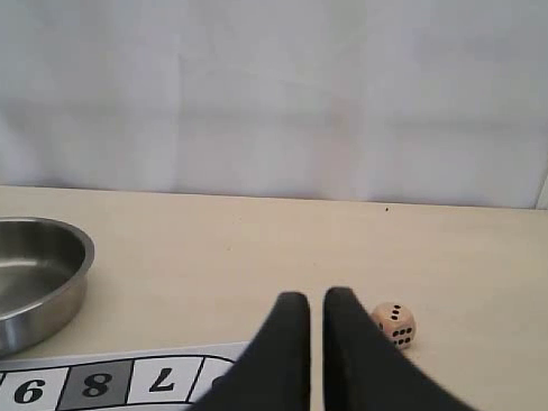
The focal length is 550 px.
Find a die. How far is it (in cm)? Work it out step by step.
Position in the image: (393, 326)
Endpoints: (380, 305), (413, 338)
Size in the image = sqrt((413 - 380)^2 + (338 - 305)^2) = 47 px
Physical size: about 3.7 cm
Depth = focal length * physical size / size in the image = 550 * 3.7 / 47 = 43.3 cm
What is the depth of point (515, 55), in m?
0.642
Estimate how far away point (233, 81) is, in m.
0.663
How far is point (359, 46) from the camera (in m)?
0.641
